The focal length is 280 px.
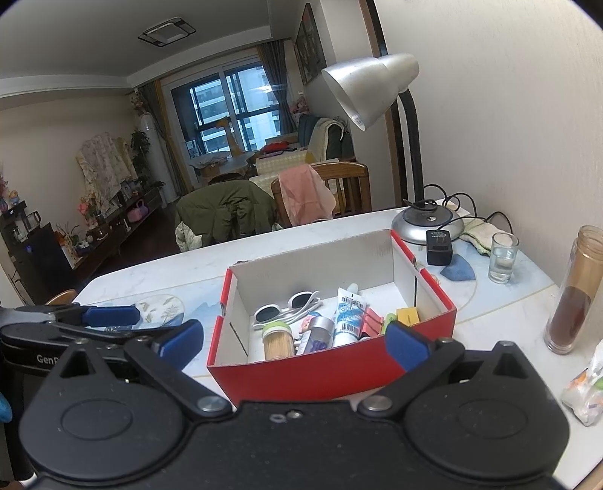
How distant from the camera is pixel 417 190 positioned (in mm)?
646

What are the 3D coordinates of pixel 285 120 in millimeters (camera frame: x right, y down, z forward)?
(-186, -2448, 4597)

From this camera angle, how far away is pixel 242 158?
4.22 m

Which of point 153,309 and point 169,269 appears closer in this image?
point 153,309

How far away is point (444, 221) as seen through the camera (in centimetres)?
58.4

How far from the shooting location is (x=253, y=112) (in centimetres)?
452.1

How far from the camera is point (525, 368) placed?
6.3cm

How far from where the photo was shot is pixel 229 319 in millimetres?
389

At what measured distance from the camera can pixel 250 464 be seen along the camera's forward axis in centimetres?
3.9

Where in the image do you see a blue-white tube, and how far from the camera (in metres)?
[349, 315], 0.410 metres

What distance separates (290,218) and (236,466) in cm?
131.4

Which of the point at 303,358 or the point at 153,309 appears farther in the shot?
the point at 153,309

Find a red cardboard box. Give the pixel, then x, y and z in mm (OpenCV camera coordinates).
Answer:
[331, 373], at (40, 129, 294)

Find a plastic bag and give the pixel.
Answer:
(585,388)

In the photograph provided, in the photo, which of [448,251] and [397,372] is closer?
[397,372]

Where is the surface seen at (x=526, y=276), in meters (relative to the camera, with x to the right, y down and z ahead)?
(0.443, 0.036, 0.405)

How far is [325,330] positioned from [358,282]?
15.0 cm

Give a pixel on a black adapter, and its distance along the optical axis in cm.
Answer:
[439, 246], 49.2 cm

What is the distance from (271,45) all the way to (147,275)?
4.76 meters

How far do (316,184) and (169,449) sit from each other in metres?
1.30

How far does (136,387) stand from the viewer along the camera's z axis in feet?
0.18
